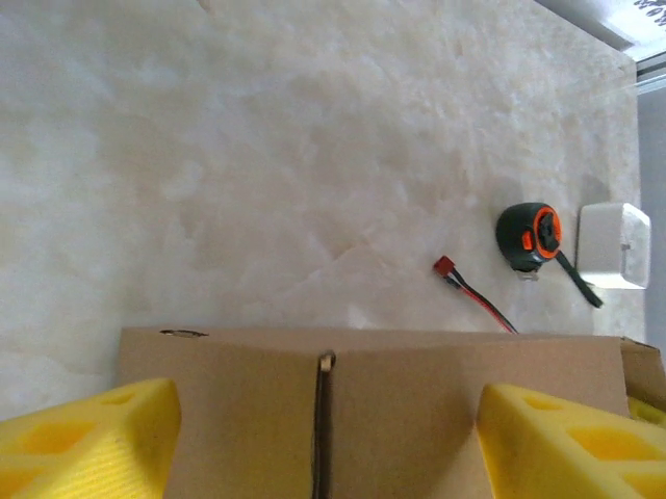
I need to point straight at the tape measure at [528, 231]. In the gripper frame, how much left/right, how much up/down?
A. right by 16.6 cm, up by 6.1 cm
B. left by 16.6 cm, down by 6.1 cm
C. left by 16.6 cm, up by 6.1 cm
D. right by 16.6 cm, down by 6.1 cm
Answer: D. right by 16.6 cm, down by 6.1 cm
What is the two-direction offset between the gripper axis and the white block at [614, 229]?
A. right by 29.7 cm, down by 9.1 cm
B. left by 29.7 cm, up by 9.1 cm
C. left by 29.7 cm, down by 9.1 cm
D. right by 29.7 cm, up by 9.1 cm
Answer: A. right by 29.7 cm, down by 9.1 cm
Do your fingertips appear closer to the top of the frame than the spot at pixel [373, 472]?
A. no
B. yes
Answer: B. yes
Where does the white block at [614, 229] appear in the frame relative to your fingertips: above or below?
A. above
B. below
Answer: A. above
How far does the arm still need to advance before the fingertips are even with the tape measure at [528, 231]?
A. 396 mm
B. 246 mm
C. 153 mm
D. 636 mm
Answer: B. 246 mm
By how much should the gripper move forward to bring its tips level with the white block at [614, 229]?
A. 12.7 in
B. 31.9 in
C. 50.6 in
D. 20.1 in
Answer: A. 12.7 in
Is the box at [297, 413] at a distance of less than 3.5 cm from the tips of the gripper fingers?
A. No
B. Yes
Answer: B. Yes
